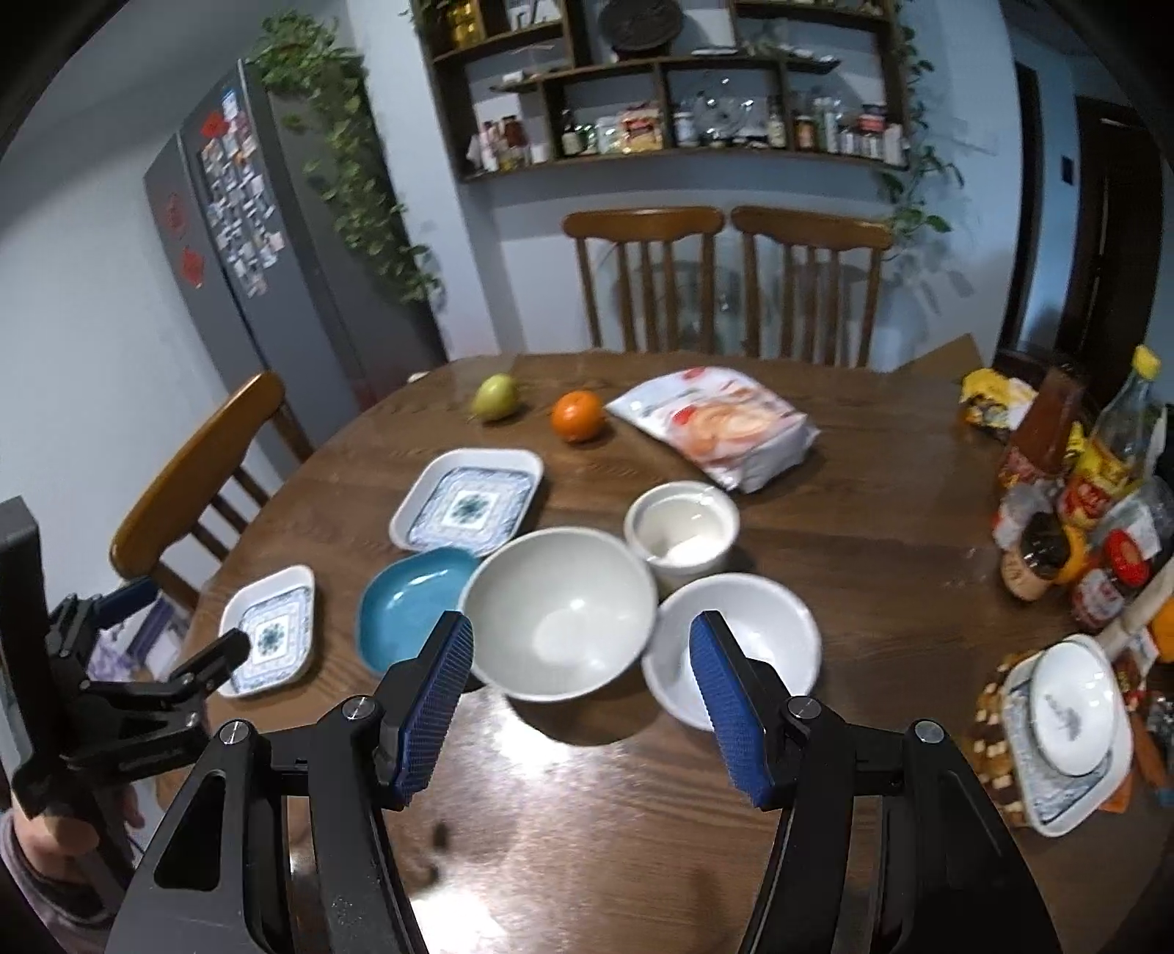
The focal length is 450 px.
<question>Which way in the image, up or down, should the robot move the teal dish seen at x=401, y=604 to put it at the orange seen at x=577, y=419?</question>
<answer>Up</answer>
<question>Is the orange seen at x=577, y=419 sitting left or right of the white plate seen at x=287, y=660 in the photo?</question>
<answer>Right</answer>
<question>In terms of width, is the orange seen at x=577, y=419 smaller than 0.03 metres? True or false?</question>
<answer>False</answer>
<question>The orange seen at x=577, y=419 won't move. To reach it, does the white plate seen at x=287, y=660 go up or down in the image?</question>
<answer>Up</answer>
